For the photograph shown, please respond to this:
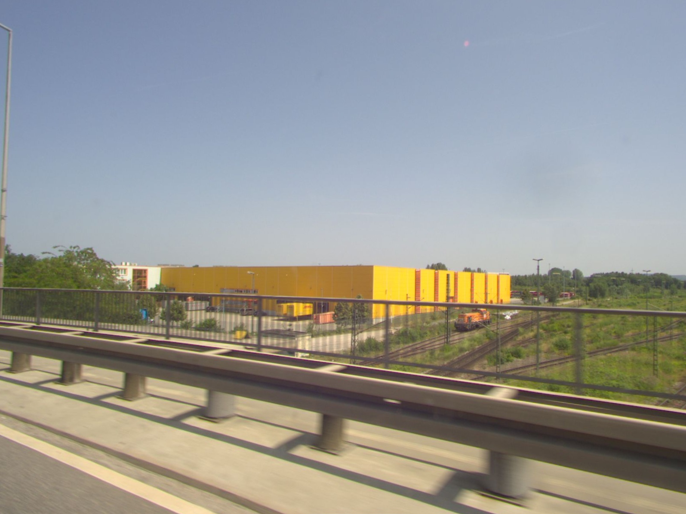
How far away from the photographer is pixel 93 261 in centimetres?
4917

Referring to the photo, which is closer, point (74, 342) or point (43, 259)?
point (74, 342)

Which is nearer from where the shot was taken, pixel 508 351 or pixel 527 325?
pixel 527 325

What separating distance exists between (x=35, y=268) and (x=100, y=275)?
7.41 meters

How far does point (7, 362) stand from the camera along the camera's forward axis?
6597 mm

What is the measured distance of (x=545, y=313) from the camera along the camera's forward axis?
195 inches

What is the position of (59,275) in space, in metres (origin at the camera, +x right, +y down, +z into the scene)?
(-27.94, 1.79, 42.70)

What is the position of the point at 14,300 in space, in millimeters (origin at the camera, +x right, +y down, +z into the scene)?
(-8909, 1151, 11799)

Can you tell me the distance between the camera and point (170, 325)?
8686 millimetres

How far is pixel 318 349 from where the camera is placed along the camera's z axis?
61770 millimetres

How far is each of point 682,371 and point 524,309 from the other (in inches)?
2395

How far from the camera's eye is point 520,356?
5735cm

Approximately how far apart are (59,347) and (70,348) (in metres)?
0.23

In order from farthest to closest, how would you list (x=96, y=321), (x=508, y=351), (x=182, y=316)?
(x=508, y=351) → (x=96, y=321) → (x=182, y=316)

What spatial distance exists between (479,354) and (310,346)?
82.8 ft

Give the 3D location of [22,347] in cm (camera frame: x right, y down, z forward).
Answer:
(-406, 111, 549)

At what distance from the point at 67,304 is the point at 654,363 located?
61.7 m

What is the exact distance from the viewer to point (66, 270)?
43.6 meters

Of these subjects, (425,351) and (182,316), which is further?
(425,351)

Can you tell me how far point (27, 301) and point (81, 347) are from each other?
8520 mm

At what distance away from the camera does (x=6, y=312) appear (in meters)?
11.9

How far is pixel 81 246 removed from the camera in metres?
49.9

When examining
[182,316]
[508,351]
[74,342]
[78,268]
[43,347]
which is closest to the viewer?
[74,342]
